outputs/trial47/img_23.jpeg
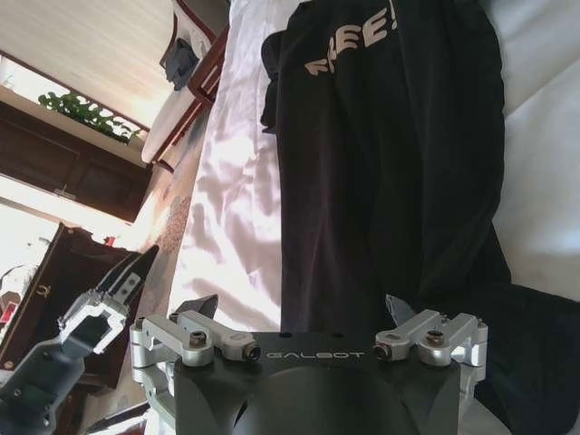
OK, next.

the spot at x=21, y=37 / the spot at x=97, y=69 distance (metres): 0.72
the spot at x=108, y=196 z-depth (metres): 4.75
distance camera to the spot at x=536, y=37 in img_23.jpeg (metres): 0.26
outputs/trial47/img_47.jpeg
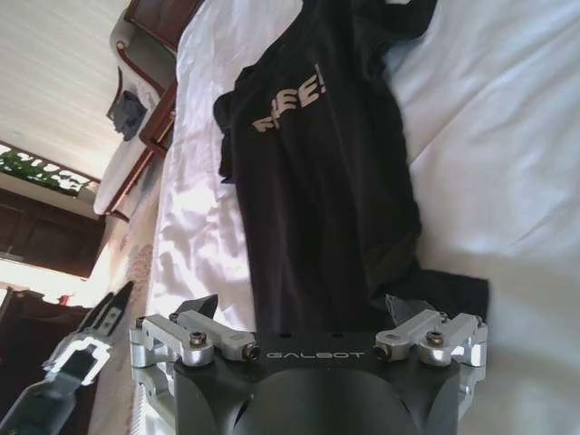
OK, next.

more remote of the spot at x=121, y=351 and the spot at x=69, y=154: spot at x=69, y=154
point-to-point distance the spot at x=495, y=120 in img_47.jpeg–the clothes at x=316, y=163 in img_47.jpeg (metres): 0.21
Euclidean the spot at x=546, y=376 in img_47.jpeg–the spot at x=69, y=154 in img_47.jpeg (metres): 4.82
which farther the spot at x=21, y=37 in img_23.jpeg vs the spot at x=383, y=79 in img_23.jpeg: spot at x=21, y=37 in img_23.jpeg
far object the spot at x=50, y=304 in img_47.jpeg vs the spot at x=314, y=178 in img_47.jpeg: spot at x=50, y=304 in img_47.jpeg
